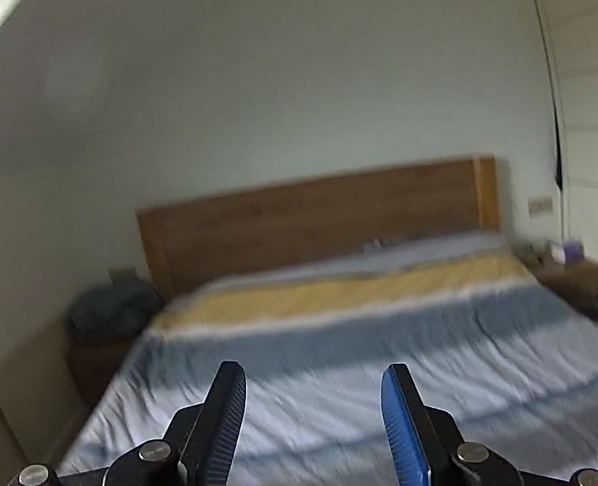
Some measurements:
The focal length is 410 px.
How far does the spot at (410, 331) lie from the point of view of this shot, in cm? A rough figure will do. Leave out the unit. 133
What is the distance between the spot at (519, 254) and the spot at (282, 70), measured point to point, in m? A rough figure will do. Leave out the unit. 1.59
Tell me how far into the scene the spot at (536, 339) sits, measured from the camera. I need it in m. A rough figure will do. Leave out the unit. 1.11
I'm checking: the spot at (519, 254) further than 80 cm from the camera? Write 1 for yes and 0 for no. 1
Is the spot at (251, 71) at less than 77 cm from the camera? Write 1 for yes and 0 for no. 0
